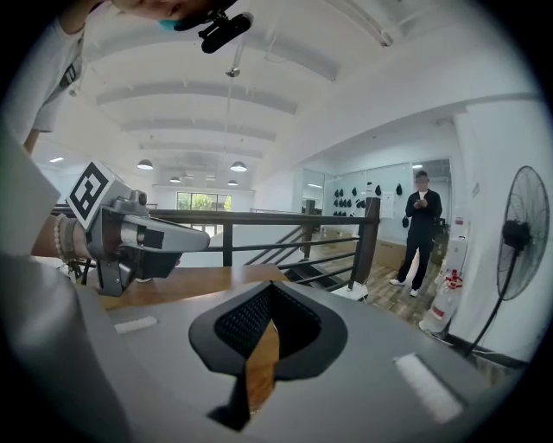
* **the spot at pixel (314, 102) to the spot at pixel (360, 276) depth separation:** 0.75 meters
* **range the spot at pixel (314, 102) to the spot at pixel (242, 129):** 2.54 meters
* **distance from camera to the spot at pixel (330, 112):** 1.77 meters
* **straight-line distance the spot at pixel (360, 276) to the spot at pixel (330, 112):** 2.59 meters
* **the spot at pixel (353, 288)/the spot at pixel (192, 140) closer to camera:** the spot at pixel (353, 288)
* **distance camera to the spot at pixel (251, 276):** 0.58 meters
